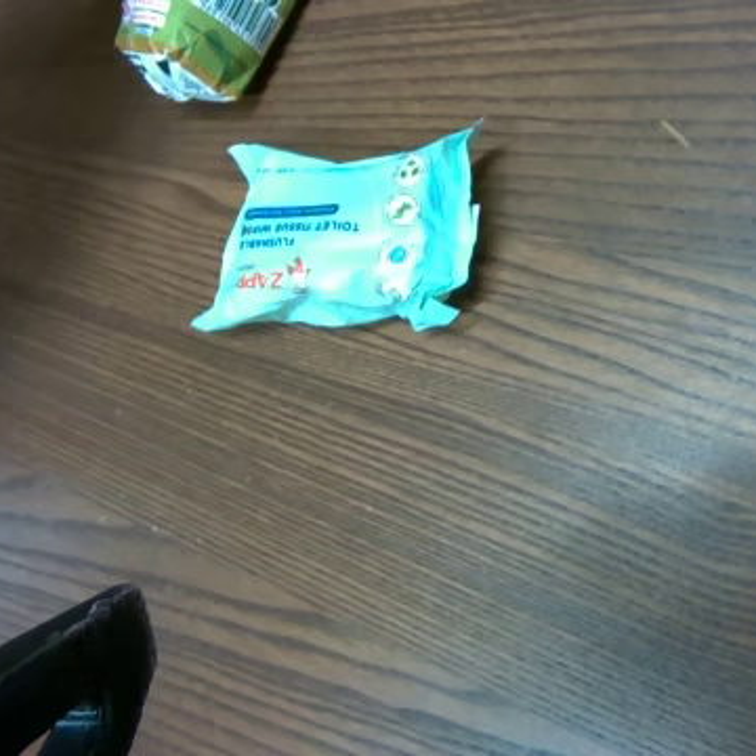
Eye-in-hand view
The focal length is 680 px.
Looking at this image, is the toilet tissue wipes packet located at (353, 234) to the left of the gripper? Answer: Yes
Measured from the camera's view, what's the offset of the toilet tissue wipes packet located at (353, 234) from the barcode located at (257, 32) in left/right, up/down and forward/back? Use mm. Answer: Right by 50 mm, then down by 97 mm, then back by 43 mm
